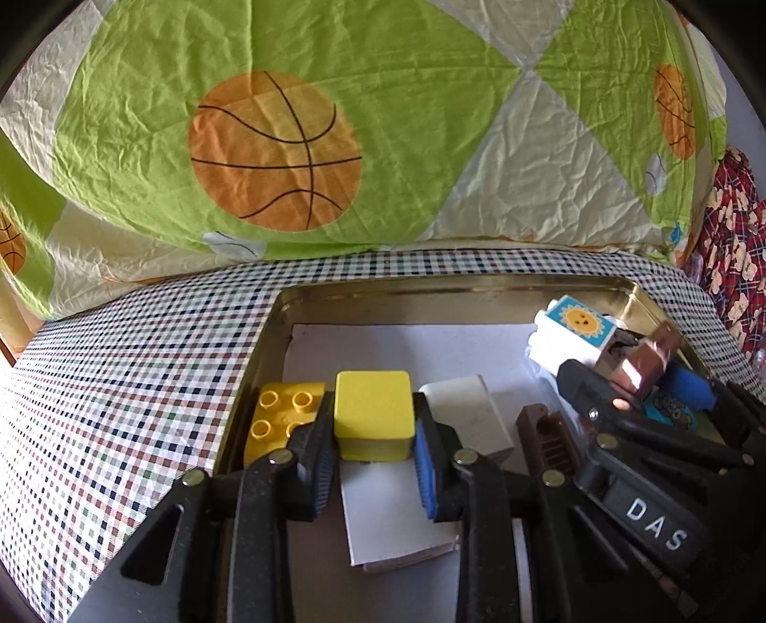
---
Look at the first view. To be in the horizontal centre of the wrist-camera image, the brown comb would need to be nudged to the left.
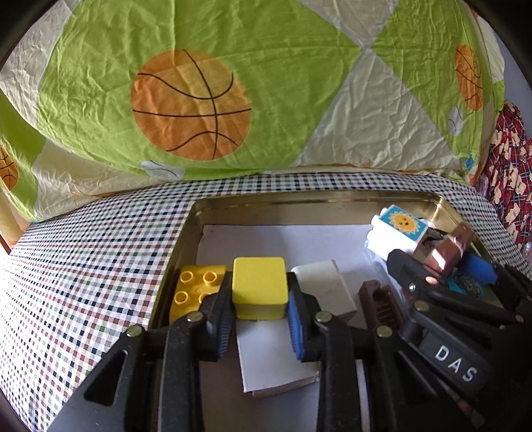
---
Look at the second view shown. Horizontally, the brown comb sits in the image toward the right.
